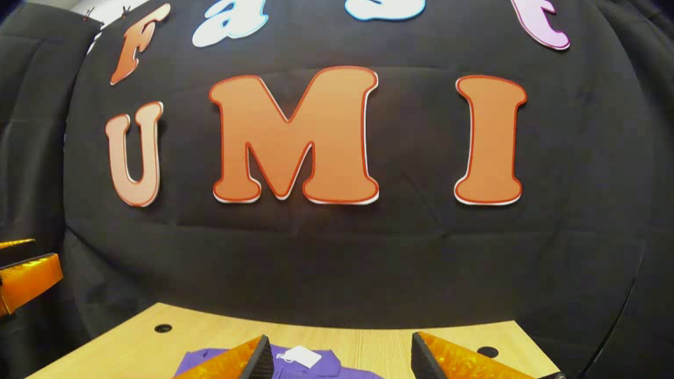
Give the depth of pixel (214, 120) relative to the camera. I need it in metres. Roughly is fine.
The camera is 0.56 m from pixel (214, 120).
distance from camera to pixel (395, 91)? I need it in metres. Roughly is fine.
Depth: 0.51 m.
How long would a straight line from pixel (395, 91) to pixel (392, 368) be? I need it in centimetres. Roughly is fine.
I get 63 cm.
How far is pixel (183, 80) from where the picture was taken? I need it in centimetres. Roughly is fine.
57 cm from the camera.
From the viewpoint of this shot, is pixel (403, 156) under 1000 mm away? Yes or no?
Yes
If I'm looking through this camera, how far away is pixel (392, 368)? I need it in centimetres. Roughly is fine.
46 cm from the camera.
